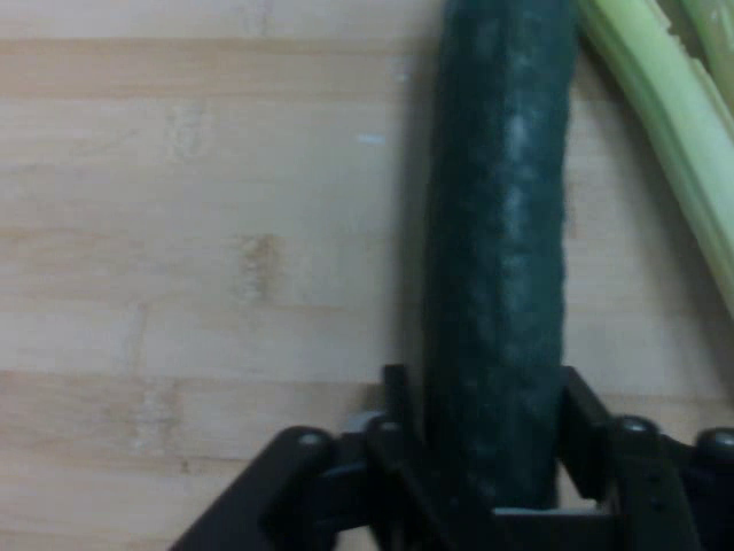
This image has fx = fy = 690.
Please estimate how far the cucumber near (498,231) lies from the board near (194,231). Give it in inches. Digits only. 4.2
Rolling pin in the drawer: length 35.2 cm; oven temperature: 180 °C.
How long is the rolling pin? The rolling pin is 35.2 cm long.
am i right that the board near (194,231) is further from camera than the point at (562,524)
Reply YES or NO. YES
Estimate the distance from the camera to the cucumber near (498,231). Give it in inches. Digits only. 6.4
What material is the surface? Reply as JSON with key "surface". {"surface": "wood"}
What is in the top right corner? It is pale green stalks that look like celery.
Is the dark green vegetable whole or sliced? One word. Whole
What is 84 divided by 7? 84 divided by 7 is 12.
